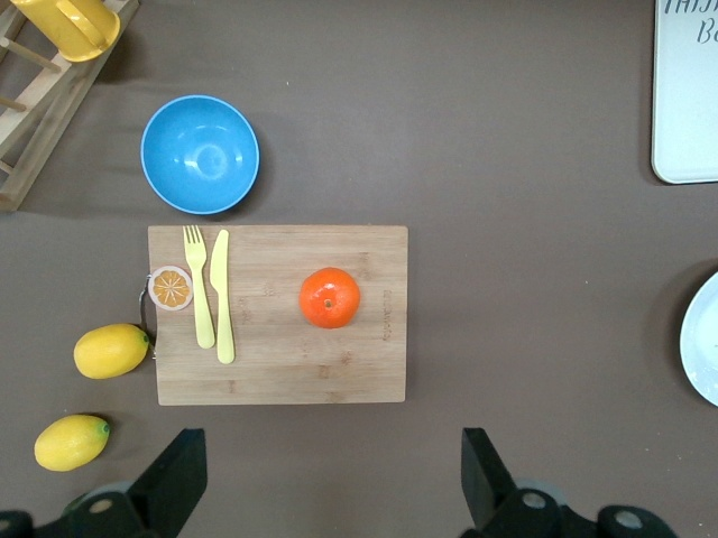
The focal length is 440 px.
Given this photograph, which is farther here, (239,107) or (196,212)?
(239,107)

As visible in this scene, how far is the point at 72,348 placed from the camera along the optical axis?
571 millimetres

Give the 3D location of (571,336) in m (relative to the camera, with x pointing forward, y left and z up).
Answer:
(0.607, -0.293, -0.088)

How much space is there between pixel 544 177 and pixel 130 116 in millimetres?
539

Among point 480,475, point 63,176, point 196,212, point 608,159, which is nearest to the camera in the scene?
point 480,475

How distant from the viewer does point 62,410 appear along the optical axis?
58.1cm

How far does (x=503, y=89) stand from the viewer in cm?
56.1

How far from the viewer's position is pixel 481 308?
59.5 centimetres

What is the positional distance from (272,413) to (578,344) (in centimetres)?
43.8

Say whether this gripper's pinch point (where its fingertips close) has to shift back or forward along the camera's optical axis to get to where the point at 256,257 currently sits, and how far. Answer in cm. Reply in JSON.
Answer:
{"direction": "forward", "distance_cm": 39.2}

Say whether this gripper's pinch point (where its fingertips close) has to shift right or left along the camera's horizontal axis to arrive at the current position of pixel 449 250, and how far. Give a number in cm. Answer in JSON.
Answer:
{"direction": "right", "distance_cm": 12.6}

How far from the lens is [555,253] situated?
59.1 centimetres

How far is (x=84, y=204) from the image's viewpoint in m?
0.549

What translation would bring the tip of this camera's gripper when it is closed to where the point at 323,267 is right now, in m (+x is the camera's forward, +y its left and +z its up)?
(0.399, 0.040, 0.071)

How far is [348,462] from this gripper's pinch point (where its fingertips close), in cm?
49.1

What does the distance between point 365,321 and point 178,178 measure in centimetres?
29.3

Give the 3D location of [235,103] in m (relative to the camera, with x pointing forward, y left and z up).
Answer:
(0.545, 0.161, 0.214)

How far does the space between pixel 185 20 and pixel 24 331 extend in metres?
0.450

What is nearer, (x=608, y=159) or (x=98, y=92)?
(x=98, y=92)

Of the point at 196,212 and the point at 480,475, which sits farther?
the point at 196,212

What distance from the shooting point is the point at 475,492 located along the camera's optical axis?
132mm

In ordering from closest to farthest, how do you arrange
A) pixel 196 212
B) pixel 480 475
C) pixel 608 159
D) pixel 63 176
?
pixel 480 475 < pixel 196 212 < pixel 63 176 < pixel 608 159

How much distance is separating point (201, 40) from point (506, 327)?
0.543 metres

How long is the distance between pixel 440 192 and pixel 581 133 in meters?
0.205

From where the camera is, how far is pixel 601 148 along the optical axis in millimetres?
577

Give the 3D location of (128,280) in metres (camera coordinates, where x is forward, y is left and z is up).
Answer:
(0.564, 0.306, -0.009)

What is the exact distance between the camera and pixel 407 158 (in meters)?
0.565
